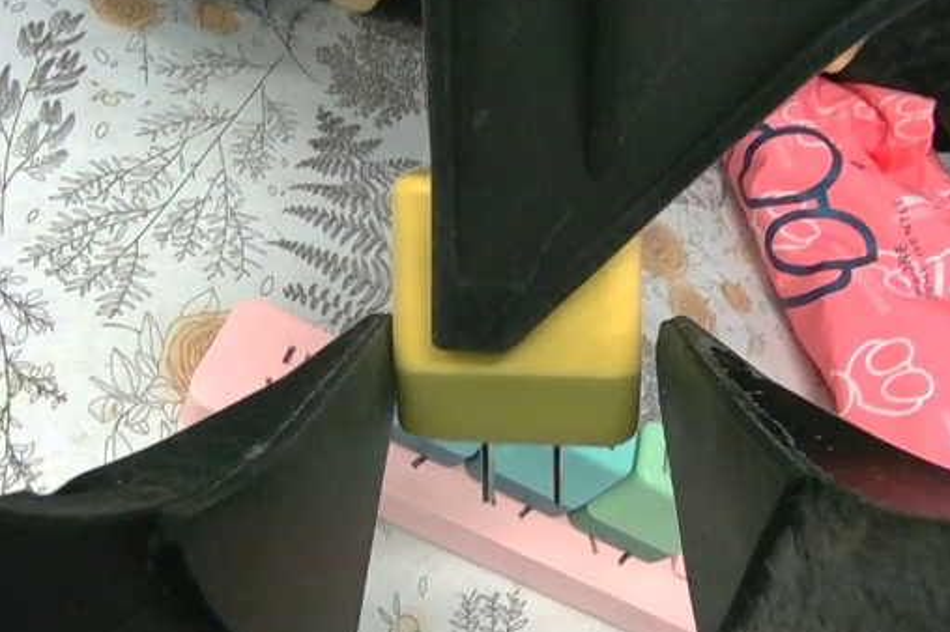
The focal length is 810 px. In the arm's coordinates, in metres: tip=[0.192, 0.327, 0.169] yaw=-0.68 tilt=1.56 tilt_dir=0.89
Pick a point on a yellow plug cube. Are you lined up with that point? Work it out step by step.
Yellow plug cube: at (546, 393)
Where the gripper would land, going straight down: (525, 334)
Gap right in the image ≈ -0.003 m
Gap up in the image ≈ -0.018 m
Image right, in the arm's axes = (cos(yaw), sin(yaw)) = (cos(-0.68), sin(-0.68)) = (0.778, -0.629)
Image up, in the arm's axes = (-sin(yaw), cos(yaw)) = (0.629, 0.778)
Move = gap right × image right + gap up × image up = -0.003 × (0.778, -0.629) + (-0.018) × (0.629, 0.778) = (-0.014, -0.012) m
Goal = tip + move = (0.192, 0.327) + (-0.014, -0.012) = (0.178, 0.315) m
Distance to move = √((-0.014)² + (-0.012)²) = 0.018 m
Lined up (within 0.02 m)? 0.018 < 0.02, so yes
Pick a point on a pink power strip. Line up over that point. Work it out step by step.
Pink power strip: at (518, 543)
Where the gripper would land, going straight down: (525, 334)
Gap right in the image ≈ 0.069 m
Gap up in the image ≈ 0.013 m (measured in the arm's xy plane; from this camera angle, the point appears below the landing spot)
Image right, in the arm's axes = (cos(yaw), sin(yaw)) = (cos(-0.68), sin(-0.68)) = (0.778, -0.629)
Image up, in the arm's axes = (-sin(yaw), cos(yaw)) = (0.629, 0.778)
Move = gap right × image right + gap up × image up = 0.069 × (0.778, -0.629) + 0.013 × (0.629, 0.778) = (0.062, -0.033) m
Goal = tip + move = (0.192, 0.327) + (0.062, -0.033) = (0.254, 0.294) m
Distance to move = √(0.062² + (-0.033)²) = 0.070 m
Lined up to begin with (within 0.02 m)? 0.070 ≥ 0.02, so no
